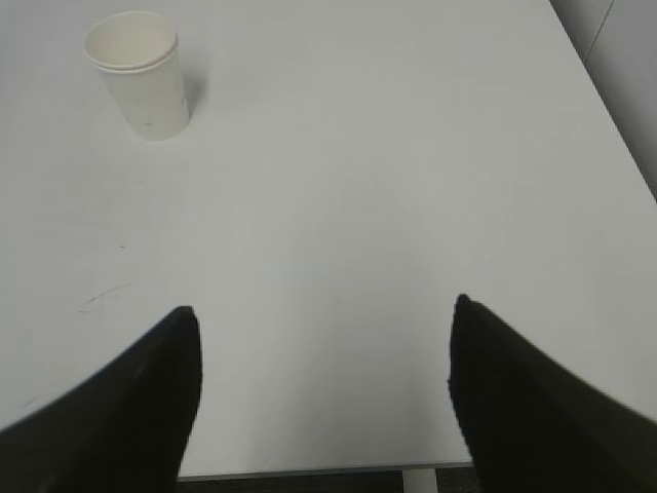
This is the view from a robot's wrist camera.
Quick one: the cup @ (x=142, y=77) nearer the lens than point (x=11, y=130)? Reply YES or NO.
YES

